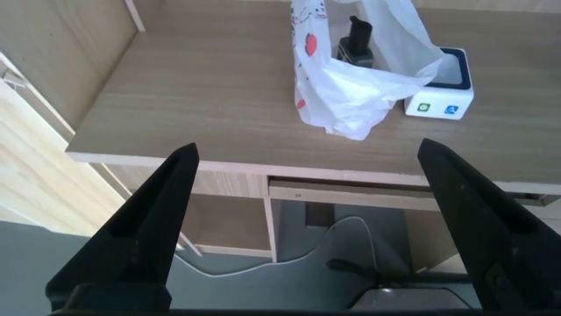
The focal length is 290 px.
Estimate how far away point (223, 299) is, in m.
0.96
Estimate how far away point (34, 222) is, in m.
0.99
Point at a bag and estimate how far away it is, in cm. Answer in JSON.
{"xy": [347, 95], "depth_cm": 35.5}
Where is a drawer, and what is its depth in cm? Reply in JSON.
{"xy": [215, 183], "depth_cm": 53.0}
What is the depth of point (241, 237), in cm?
96.8
